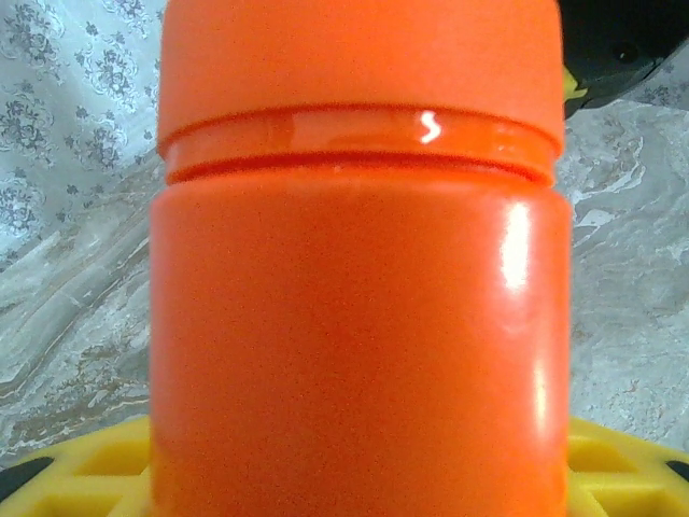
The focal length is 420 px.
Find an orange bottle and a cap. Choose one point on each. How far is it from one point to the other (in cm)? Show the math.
Orange bottle: at (360, 223), depth ≈ 4.6 cm
Cap: at (238, 56), depth ≈ 4.9 cm
Gap in the image plane ≈ 2.4 cm
Depth gap = 4.9 − 4.6 = 0.3 cm
Distance = √(gap in the image plane² + depth gap²) = √(2.4² + 0.3²) = 2.4 cm
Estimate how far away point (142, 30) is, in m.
0.493
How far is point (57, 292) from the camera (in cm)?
40.2
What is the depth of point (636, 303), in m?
0.337
